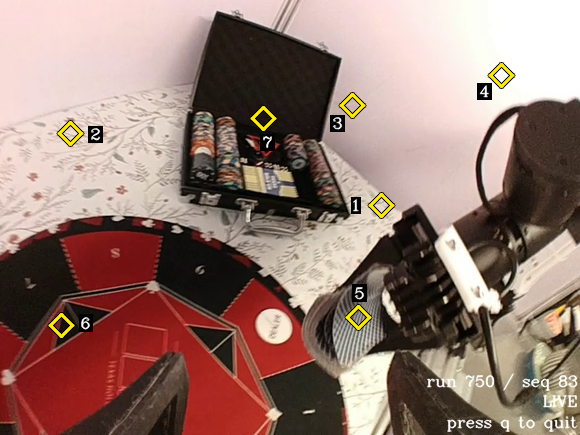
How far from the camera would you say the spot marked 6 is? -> 251 mm
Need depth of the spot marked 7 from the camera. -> 605 mm
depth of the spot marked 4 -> 487 mm
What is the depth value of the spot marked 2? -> 415 mm
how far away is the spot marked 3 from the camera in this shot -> 725 mm
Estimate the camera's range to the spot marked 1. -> 681 mm
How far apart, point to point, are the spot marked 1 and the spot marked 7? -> 325 mm
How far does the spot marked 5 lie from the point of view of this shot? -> 169 mm
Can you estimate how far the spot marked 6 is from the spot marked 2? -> 324 mm
